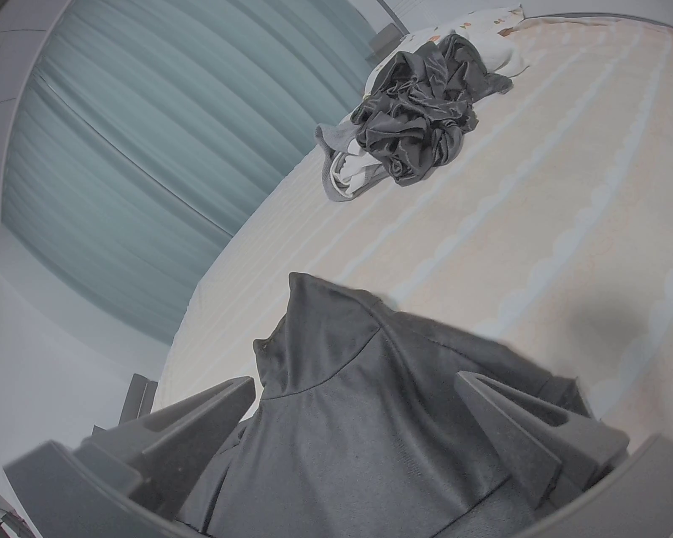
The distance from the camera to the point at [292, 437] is 6.5 inches.
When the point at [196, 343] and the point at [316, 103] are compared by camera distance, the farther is the point at [316, 103].
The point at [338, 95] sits 46.3 inches from the camera.
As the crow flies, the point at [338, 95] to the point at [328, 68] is 7.5 inches.
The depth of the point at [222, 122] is 43.2 inches.
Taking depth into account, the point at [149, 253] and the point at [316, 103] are 64.3 inches apart.
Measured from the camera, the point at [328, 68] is 42.1 inches away.
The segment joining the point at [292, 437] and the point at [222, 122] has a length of 60.7 inches.
